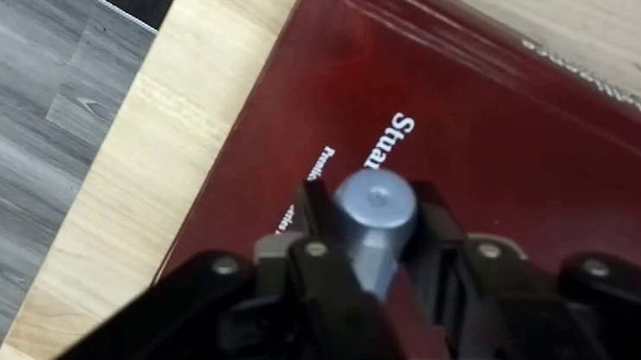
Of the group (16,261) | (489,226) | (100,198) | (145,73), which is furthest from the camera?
(16,261)

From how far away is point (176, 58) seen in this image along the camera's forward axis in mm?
258

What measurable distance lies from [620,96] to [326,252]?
5.91 inches

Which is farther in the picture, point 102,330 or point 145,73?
point 145,73

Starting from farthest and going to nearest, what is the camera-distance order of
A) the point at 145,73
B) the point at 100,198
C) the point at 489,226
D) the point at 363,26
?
the point at 100,198
the point at 145,73
the point at 489,226
the point at 363,26

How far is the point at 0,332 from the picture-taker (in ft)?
4.660

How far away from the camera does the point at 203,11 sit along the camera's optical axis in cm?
25.0

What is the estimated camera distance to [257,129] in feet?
0.744

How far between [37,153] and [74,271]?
1.049 m

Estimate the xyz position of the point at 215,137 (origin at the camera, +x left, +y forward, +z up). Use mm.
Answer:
(46, 270, 19)

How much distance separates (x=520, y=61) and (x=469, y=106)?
21mm

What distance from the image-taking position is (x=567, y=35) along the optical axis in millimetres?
248

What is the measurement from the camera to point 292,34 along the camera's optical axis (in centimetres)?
21.3

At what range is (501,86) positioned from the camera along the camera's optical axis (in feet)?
0.712

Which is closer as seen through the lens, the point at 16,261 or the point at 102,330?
the point at 102,330

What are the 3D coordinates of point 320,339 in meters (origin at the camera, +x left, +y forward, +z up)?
(0.000, 0.094, -0.023)

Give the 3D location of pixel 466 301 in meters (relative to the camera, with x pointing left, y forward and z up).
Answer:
(-0.027, 0.126, -0.023)

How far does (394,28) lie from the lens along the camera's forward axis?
0.211 meters

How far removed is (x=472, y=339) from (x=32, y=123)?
1254 mm

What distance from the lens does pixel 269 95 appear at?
0.727ft

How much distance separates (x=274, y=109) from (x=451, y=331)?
111 millimetres

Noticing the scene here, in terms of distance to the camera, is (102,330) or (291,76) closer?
(102,330)

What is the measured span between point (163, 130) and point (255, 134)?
0.062m
